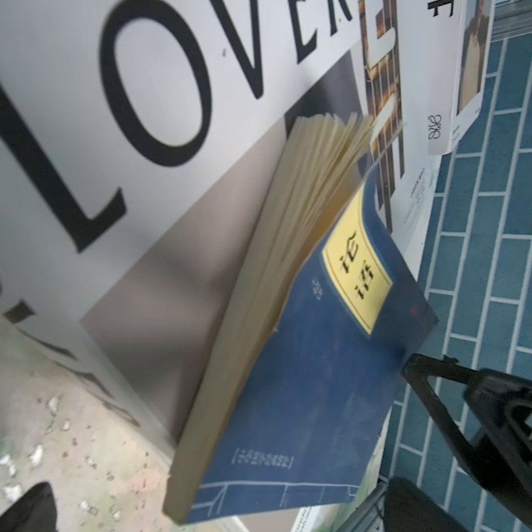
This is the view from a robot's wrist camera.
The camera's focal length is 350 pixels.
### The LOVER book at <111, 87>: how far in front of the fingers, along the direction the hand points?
Measured along the approach axis, the fingertips are short of the LOVER book at <111, 87> by 25 mm.

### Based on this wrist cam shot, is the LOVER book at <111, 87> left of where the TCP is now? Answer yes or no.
yes

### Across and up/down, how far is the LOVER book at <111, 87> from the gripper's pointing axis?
To line the gripper up with the LOVER book at <111, 87> in its own frame, it should move 22 mm left and 91 mm up.

